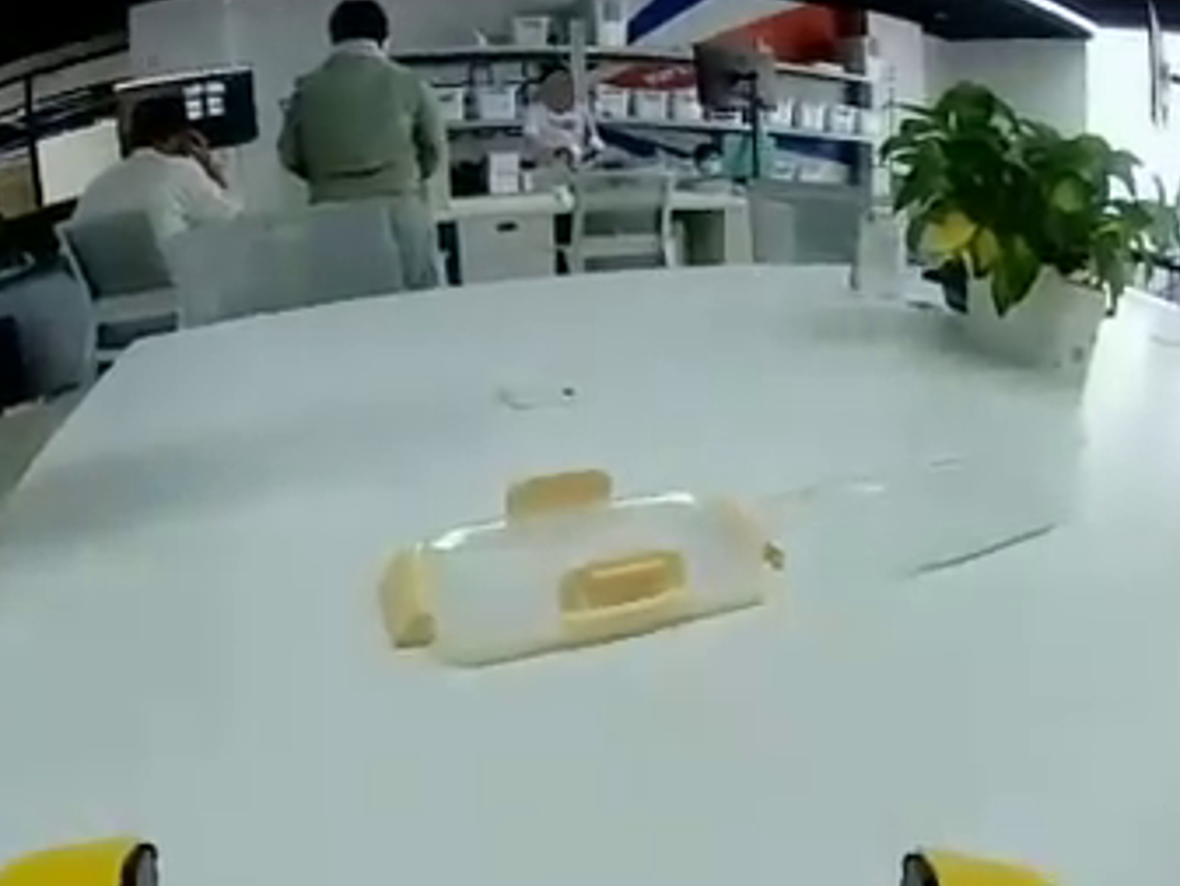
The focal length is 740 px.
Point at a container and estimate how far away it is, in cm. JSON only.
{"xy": [551, 590], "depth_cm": 35.9}
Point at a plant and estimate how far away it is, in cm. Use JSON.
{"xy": [1010, 197], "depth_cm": 64.3}
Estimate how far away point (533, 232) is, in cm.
308.0
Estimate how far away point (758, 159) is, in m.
4.493
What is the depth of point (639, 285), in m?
1.133
